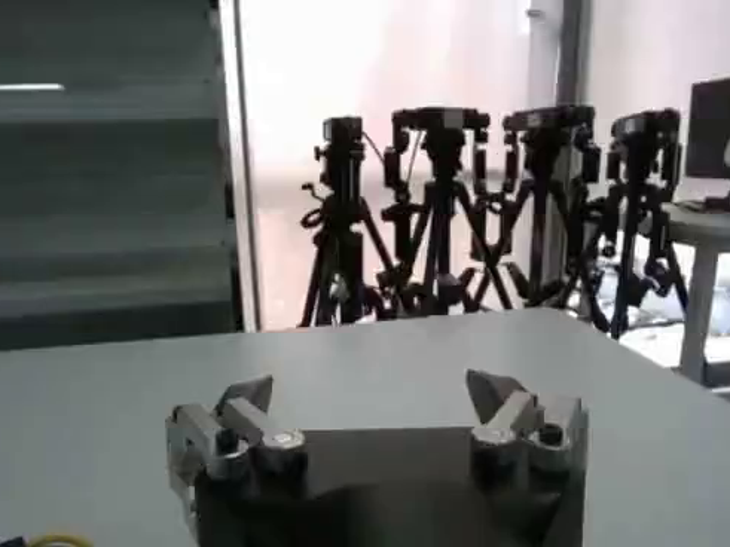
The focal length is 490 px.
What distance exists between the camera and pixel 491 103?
1.663 meters

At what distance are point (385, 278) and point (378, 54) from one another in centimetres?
77.8

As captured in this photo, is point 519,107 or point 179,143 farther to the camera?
point 519,107

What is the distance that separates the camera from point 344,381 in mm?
430

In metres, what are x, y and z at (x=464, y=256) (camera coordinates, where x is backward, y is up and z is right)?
(-1.401, 0.048, 0.282)

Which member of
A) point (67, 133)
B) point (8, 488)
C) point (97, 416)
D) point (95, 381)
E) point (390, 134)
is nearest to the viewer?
point (8, 488)

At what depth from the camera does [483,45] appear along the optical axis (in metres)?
1.614

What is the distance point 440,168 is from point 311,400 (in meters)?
0.930

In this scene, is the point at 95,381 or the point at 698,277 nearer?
the point at 95,381

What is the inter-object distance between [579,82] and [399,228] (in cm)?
95.1

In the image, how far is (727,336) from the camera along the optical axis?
229.7 cm

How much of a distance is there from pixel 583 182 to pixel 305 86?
0.855m

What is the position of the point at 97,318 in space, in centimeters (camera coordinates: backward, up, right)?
(-128.4, -11.9, -70.6)

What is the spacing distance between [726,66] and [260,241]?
172.1 cm

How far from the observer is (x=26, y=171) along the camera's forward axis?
1216mm

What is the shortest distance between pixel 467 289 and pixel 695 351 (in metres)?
0.671

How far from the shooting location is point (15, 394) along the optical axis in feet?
1.373

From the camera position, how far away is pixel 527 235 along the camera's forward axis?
1.492m

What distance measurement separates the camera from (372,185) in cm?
153.4

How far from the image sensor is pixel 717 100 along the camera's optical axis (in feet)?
5.338

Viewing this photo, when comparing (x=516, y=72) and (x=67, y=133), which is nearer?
(x=67, y=133)

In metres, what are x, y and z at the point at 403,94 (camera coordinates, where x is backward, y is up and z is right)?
(-1.588, 0.573, 0.124)

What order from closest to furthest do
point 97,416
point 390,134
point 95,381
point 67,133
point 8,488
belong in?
1. point 8,488
2. point 97,416
3. point 95,381
4. point 67,133
5. point 390,134
